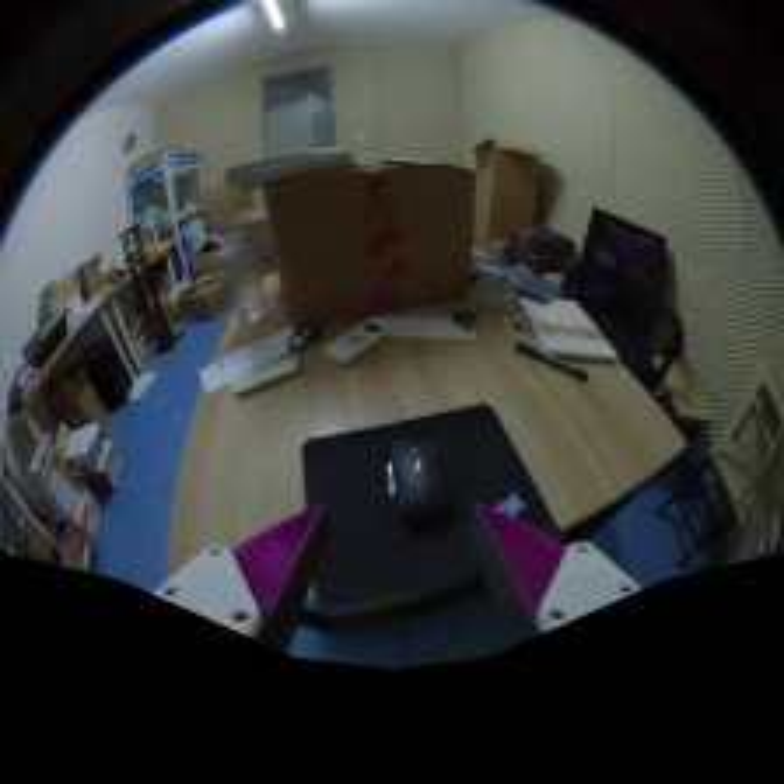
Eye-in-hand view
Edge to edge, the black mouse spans 57 mm.
